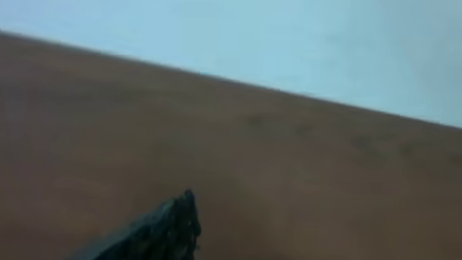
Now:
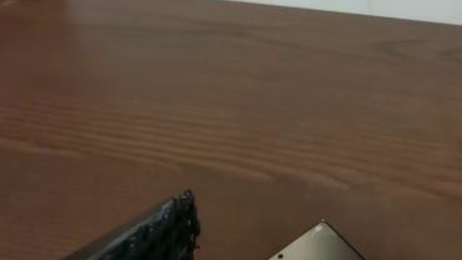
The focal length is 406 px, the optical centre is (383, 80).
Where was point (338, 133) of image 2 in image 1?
[211, 202]
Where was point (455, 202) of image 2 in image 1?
[279, 255]
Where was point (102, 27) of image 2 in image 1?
[12, 88]
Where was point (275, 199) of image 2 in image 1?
hidden
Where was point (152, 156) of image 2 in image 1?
[75, 223]
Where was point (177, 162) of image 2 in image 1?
[94, 228]
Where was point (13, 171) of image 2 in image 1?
out of view
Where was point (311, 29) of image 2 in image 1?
[200, 97]
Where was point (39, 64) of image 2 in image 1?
out of view
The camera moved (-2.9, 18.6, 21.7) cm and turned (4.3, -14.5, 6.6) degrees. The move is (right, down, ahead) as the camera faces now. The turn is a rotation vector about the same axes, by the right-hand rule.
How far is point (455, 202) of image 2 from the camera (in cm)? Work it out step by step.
Same point in image 1: (279, 255)
Lens distortion: small
With the camera's turn undone = (279, 255) rotated by (-4.3, 14.5, -6.6) degrees = (405, 292)
Shift in y = 292 - 202 = 90 px
Pixels from centre = 292 - 80 = 212 px
Depth = (focal length * move down - pixels from centre * move ahead) / shift = (406 * 18.6 - 212 * 21.7) / 90 = (7551.6 - 4600.4) / 90 = 2951.2 / 90 = 32.8 cm
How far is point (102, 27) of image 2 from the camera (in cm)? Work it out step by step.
Same point in image 1: (12, 88)
Lens distortion: too large to triangulate
Depth: about 51.4 cm
